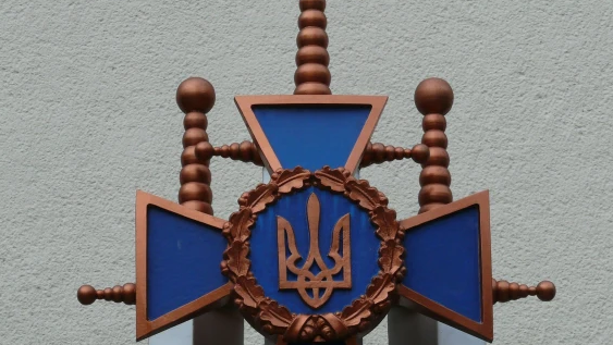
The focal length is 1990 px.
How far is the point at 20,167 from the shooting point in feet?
11.6

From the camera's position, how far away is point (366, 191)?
2.51 m

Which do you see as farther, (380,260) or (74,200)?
(74,200)

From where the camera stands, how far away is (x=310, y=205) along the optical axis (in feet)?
8.17

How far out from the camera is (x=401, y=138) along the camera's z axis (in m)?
3.56

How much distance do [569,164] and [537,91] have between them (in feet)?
0.49

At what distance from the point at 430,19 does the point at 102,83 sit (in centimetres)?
61

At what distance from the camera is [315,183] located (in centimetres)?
251

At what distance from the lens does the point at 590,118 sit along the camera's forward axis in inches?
141

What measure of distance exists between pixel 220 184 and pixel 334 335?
43.9 inches

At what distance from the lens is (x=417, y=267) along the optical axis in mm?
2534

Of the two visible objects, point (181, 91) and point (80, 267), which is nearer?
point (181, 91)

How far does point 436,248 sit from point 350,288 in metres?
0.14

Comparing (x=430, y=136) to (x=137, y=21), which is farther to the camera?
(x=137, y=21)

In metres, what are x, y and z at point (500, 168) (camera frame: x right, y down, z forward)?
(0.35, -0.01, 3.56)

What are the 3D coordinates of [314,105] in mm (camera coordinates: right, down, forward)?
(10, -88, 2598)

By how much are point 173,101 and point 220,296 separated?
1.13 m

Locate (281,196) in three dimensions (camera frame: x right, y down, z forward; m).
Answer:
(-0.03, 0.03, 2.50)

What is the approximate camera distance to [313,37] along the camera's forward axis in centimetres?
266

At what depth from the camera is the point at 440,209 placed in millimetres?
2557

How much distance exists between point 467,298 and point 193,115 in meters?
0.44
